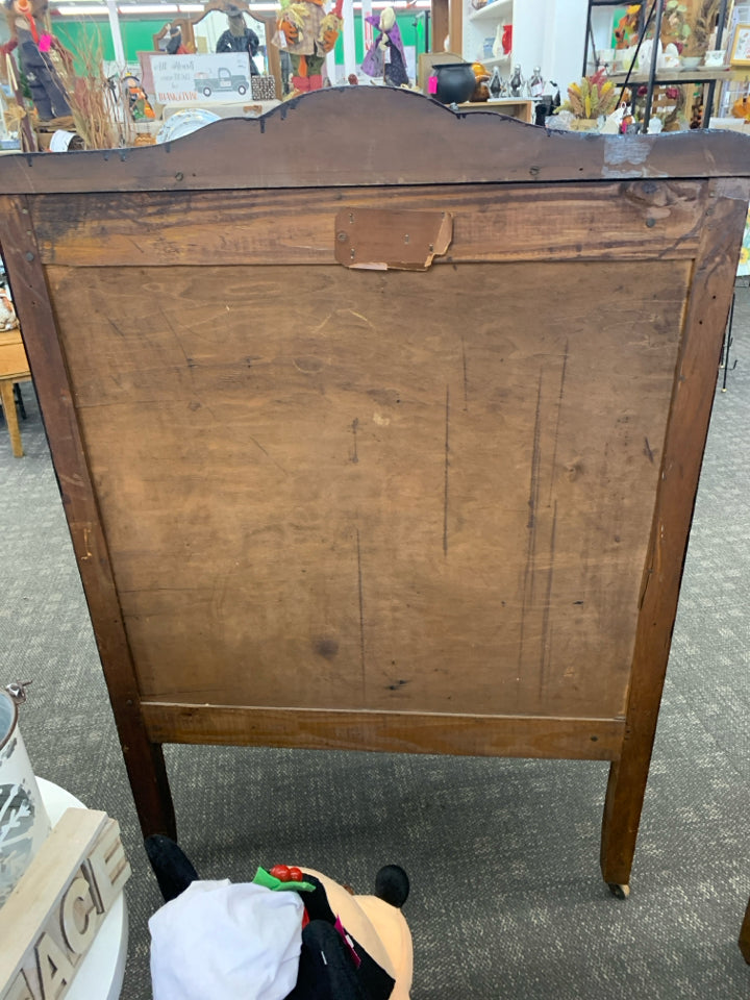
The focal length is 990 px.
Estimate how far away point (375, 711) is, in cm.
194.8
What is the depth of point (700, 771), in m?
2.312
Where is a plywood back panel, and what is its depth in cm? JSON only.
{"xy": [376, 475], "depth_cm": 179.3}
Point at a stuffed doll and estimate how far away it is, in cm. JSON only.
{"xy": [386, 50], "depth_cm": 399.6}
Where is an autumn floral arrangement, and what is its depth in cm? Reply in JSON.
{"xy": [591, 98], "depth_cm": 333.1}
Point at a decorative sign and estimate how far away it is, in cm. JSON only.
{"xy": [200, 78], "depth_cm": 362.5}
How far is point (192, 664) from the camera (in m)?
1.940
